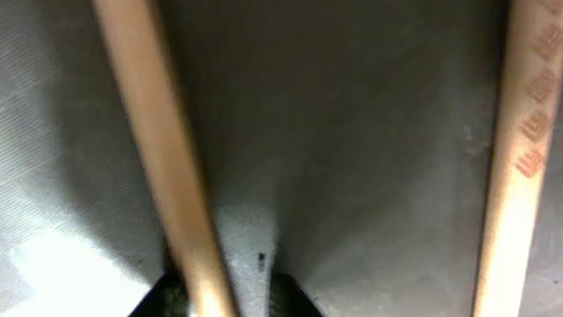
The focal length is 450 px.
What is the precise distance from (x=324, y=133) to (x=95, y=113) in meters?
0.040

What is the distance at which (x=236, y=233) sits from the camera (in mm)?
90

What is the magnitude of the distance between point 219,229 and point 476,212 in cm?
5.2

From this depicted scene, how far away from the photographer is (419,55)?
77 mm

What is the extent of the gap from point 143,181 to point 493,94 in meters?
0.064

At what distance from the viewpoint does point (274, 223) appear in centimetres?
9.0

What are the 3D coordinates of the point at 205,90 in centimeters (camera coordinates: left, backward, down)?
(1.3, -7.4, -1.1)

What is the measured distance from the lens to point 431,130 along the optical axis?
85 millimetres

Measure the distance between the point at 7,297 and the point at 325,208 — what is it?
69 millimetres

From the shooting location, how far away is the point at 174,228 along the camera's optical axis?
8.3 centimetres

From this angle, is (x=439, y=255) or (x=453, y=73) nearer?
(x=453, y=73)

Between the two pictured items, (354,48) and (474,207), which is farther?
(474,207)

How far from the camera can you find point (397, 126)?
83 millimetres

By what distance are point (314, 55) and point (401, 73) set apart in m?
0.015

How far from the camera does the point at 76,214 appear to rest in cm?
8.2

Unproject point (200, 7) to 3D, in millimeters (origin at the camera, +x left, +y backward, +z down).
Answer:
(13, -67, -23)

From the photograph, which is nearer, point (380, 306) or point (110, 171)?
point (110, 171)

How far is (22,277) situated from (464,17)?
0.096 metres

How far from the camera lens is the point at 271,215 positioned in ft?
0.291

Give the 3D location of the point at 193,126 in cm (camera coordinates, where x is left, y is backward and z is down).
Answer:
(1.5, -7.6, -0.6)

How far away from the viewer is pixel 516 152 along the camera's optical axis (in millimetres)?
88
